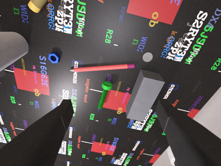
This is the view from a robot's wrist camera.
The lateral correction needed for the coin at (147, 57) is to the right.
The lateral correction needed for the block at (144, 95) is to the right.
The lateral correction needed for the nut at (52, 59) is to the left.
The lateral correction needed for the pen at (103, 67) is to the left.
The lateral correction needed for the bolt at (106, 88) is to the left.
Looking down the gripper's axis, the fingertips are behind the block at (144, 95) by 4.1 in.
